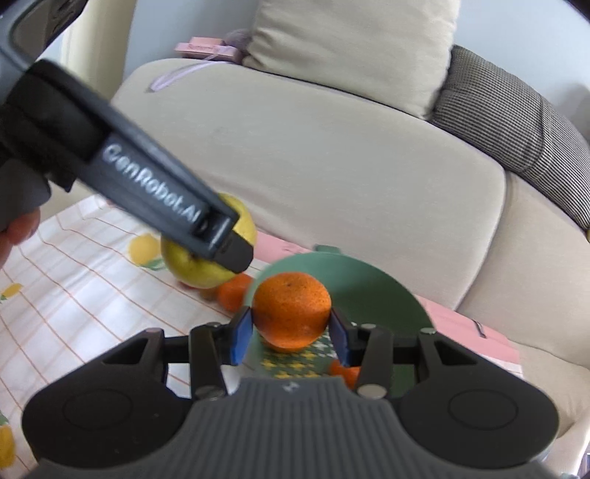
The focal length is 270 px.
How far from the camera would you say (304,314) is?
4.96 inches

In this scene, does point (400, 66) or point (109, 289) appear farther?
point (400, 66)

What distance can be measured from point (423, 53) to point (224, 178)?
469 millimetres

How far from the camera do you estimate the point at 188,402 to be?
52 millimetres

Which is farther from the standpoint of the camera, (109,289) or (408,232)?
(408,232)

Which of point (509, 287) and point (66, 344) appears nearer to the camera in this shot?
point (66, 344)

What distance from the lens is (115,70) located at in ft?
3.92

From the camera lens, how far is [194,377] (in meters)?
0.06

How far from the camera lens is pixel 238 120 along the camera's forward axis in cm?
47.8

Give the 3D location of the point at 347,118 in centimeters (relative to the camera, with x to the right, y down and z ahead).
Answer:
(9.8, -23.1, 44.4)

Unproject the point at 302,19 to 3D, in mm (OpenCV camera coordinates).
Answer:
(19, -457, 410)

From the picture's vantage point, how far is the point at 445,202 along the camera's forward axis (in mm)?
426

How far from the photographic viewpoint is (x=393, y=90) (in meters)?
0.44

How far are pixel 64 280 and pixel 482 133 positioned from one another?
28.64 inches

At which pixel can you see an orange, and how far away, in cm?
(291, 310), 12.6 cm

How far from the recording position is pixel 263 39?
0.46 m

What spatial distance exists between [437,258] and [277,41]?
52.4 centimetres

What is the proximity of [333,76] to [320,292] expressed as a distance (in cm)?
47.7
